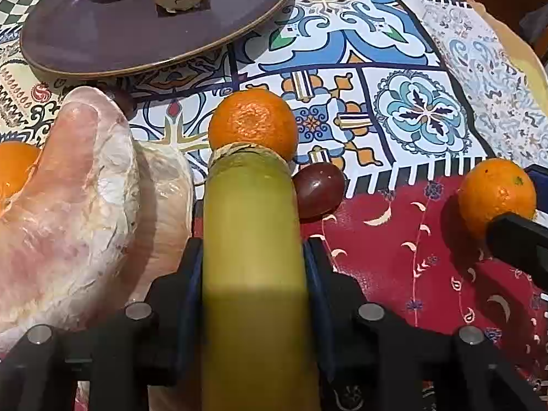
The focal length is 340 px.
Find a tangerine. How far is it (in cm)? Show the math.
Position in the image: (253, 122)
Edge pixels: (212, 116), (297, 127)
Apparent size = √((297 - 212)² + (127 - 116)²) = 86 px
Physical size ≈ 3.4 cm
Distance = focal length × physical size / apparent size = 340 × 3.4 / 86 = 13.4 cm
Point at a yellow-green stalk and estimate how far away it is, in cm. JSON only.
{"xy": [256, 292], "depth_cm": 8.7}
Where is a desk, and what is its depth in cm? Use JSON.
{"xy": [421, 84], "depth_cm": 17.7}
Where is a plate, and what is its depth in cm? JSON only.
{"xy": [155, 13], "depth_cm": 20.3}
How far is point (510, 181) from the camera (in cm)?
9.6
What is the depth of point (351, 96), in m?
0.165
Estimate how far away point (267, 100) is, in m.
0.133
